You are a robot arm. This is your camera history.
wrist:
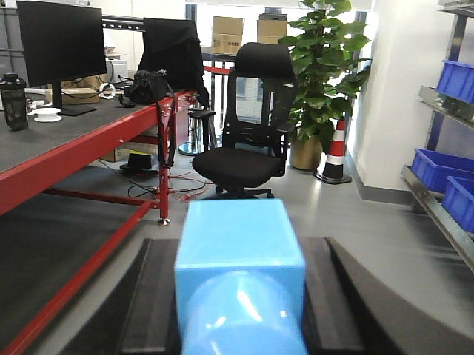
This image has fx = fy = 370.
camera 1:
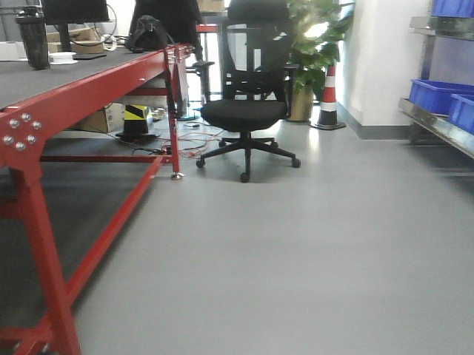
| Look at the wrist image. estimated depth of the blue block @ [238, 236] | 9 centimeters |
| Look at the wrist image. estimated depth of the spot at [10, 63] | 190 centimeters |
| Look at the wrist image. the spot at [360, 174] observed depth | 270 centimeters |
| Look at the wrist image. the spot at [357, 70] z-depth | 288 centimeters |
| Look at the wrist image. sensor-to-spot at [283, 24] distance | 287 centimeters |
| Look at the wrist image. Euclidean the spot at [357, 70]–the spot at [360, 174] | 83 centimeters |
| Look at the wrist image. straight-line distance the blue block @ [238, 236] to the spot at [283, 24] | 302 centimeters |
